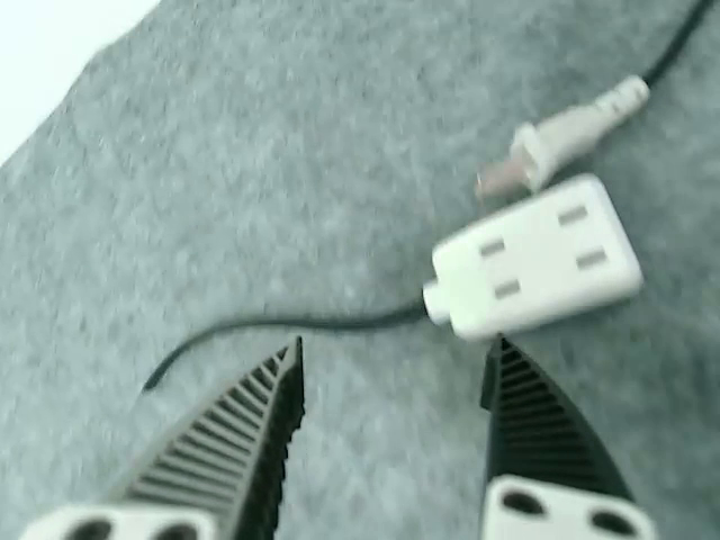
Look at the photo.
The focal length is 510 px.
farther of the grey mat at pixel x=226, y=169 and the surface at x=569, y=200: the grey mat at pixel x=226, y=169
the loose white plug at pixel x=568, y=126 depth estimate: 14.2 centimetres
the white socket block at pixel x=534, y=262 camera depth: 13.4 centimetres
direct distance the grey mat at pixel x=226, y=169–the loose white plug at pixel x=568, y=126: 13.8 centimetres
larger camera distance the surface at x=176, y=362 or the surface at x=45, y=259: the surface at x=45, y=259
estimated depth of the surface at x=79, y=493: 21.9 centimetres
camera range to the surface at x=55, y=154: 27.5 centimetres
the surface at x=677, y=208 depth: 14.1 centimetres
